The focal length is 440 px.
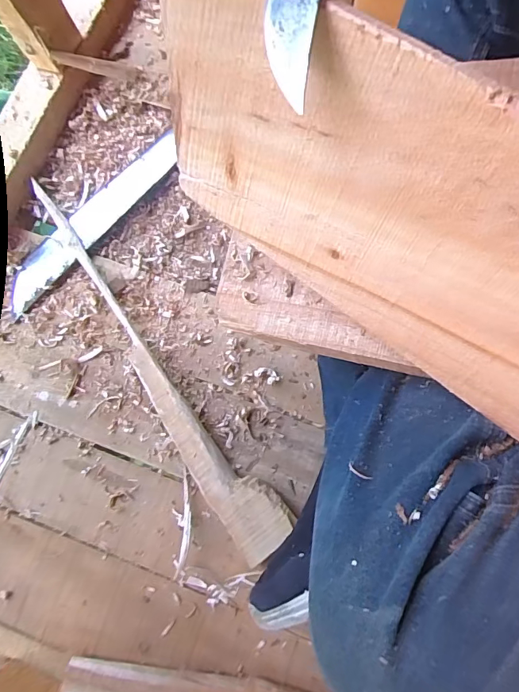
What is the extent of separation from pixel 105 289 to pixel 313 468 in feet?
0.881

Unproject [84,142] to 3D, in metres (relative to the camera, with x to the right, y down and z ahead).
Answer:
(-0.195, -0.226, 0.493)

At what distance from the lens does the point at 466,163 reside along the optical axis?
0.564 feet

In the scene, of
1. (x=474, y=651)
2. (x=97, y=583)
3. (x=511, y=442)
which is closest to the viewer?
(x=474, y=651)

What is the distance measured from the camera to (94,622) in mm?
390

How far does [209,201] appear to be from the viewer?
0.271 metres

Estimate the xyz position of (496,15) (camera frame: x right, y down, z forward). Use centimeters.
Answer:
(14.8, -20.6, 27.7)

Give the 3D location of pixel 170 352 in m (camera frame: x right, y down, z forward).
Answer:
(-0.088, 0.007, 0.439)

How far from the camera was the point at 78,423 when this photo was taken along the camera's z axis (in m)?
0.429

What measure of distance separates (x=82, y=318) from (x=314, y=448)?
26.5 centimetres

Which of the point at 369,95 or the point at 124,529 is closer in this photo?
the point at 369,95

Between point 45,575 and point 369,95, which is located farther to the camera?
point 45,575

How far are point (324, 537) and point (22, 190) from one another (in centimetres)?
47.2

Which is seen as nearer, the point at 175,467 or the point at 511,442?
the point at 511,442

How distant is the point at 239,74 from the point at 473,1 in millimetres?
193

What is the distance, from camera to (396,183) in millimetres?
192

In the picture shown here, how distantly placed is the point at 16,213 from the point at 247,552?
424 millimetres

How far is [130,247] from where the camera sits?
0.465 metres

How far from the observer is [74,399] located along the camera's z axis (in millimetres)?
432

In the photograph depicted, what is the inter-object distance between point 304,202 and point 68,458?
33.6cm

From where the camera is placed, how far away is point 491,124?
16.0 cm

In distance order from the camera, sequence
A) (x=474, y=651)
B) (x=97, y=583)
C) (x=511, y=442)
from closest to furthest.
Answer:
(x=474, y=651), (x=511, y=442), (x=97, y=583)

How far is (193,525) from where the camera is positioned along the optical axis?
404 mm
